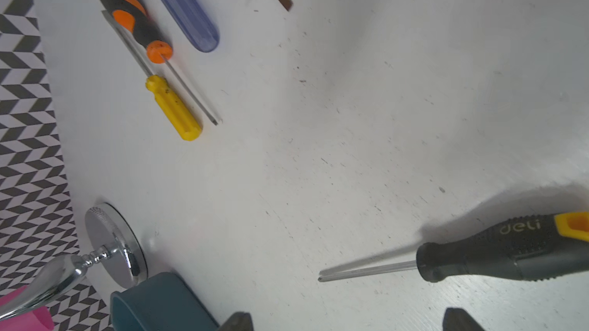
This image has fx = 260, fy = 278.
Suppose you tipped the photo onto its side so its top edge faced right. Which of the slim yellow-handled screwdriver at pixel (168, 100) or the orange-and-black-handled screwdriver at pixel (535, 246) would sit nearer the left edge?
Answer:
the orange-and-black-handled screwdriver
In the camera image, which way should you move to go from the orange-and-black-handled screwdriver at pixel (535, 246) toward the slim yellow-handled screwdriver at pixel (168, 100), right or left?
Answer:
left
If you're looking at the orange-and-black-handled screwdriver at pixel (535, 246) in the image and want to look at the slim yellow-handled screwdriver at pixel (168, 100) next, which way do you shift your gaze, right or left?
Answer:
left
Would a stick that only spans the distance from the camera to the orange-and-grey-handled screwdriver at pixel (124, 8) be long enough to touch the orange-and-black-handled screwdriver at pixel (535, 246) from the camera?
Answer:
yes
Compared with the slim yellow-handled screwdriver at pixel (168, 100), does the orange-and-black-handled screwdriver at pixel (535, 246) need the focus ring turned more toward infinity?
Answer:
no
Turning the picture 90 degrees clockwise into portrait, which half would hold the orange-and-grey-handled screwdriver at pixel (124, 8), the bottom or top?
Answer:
top
